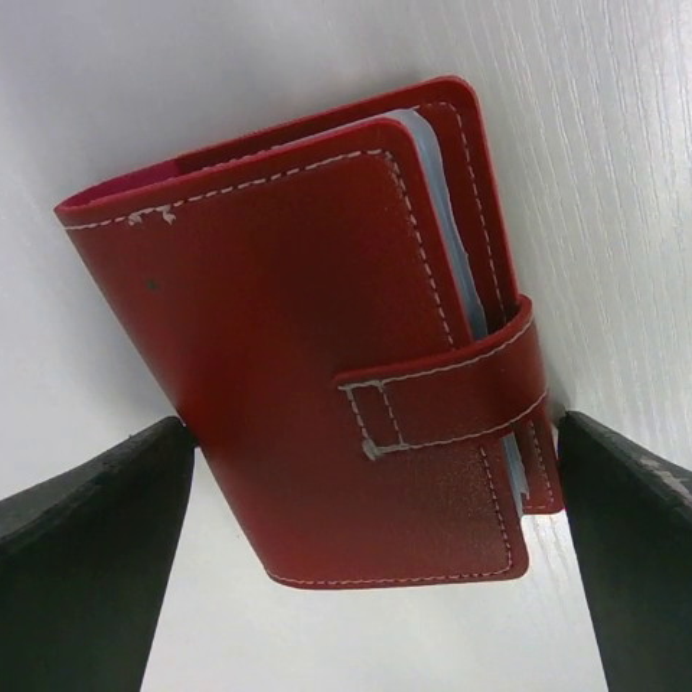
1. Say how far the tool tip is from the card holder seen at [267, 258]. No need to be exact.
It measures 6 centimetres.
